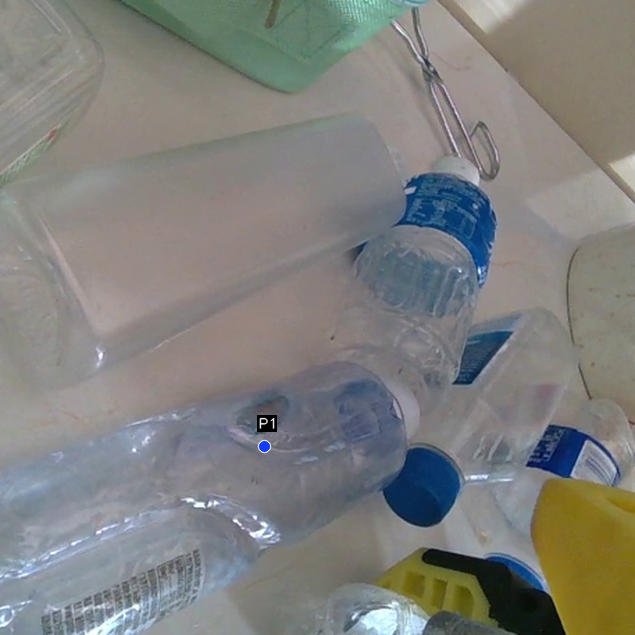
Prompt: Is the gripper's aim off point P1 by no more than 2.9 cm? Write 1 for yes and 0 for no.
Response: 0

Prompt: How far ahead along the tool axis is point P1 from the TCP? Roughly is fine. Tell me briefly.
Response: Around 7 cm to go.

